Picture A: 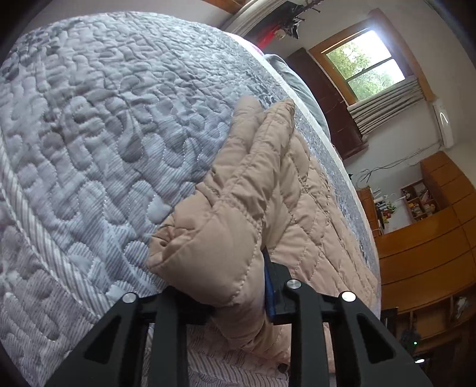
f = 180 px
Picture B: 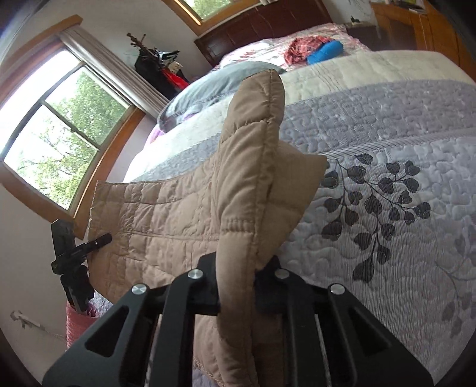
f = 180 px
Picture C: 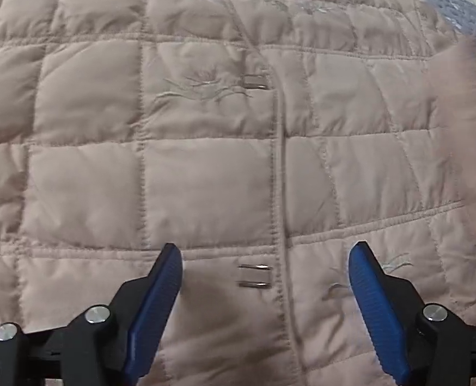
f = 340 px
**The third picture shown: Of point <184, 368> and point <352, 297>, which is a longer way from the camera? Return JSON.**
{"answer": "point <352, 297>"}

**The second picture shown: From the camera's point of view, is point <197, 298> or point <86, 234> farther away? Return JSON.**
{"answer": "point <86, 234>"}

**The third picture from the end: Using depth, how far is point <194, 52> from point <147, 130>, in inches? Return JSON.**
{"answer_in": 8.3}

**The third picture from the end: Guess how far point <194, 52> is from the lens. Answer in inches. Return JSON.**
{"answer_in": 8.8}

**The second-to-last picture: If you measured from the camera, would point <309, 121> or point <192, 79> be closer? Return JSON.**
{"answer": "point <309, 121>"}

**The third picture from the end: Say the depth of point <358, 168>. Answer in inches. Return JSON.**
{"answer_in": 101.9}

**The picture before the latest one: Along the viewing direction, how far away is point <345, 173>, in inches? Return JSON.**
{"answer_in": 8.4}

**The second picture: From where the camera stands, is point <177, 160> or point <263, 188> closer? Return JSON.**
{"answer": "point <263, 188>"}

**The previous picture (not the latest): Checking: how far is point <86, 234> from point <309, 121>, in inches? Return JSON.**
{"answer_in": 64.8}

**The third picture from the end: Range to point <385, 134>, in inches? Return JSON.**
{"answer_in": 81.1}

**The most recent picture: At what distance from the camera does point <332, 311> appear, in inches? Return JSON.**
{"answer_in": 5.6}

